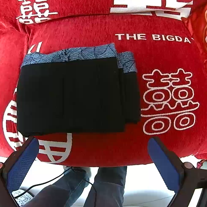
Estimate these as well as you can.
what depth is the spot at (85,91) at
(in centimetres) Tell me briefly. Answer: Relative to the camera, the spot at (85,91) sits at a depth of 26.4 centimetres.
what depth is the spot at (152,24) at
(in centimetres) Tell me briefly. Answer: Relative to the camera, the spot at (152,24) sits at a depth of 36.4 centimetres.
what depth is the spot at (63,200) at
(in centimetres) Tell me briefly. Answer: Relative to the camera, the spot at (63,200) sits at a depth of 34.7 centimetres.
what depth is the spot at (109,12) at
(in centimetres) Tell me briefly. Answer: Relative to the camera, the spot at (109,12) sits at a depth of 35.9 centimetres.
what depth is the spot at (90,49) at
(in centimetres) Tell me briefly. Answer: Relative to the camera, the spot at (90,49) sits at a depth of 26.9 centimetres.
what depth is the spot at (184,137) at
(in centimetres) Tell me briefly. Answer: Relative to the camera, the spot at (184,137) sits at a depth of 30.8 centimetres.
